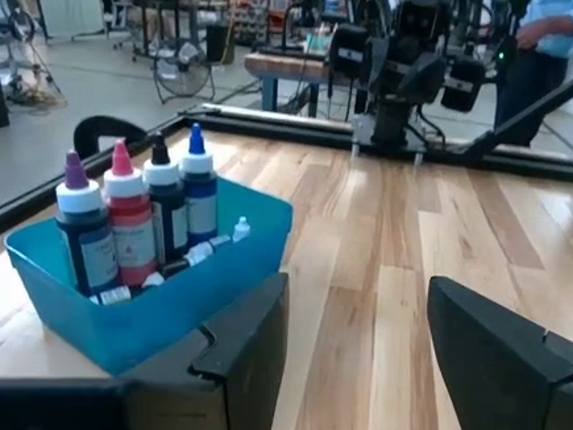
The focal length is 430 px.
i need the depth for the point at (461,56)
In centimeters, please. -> About 49 cm
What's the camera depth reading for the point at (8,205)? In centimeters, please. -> About 47 cm
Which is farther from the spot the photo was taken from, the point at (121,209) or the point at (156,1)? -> The point at (156,1)
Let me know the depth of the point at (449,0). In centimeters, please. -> About 49 cm
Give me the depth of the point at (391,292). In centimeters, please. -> About 39 cm
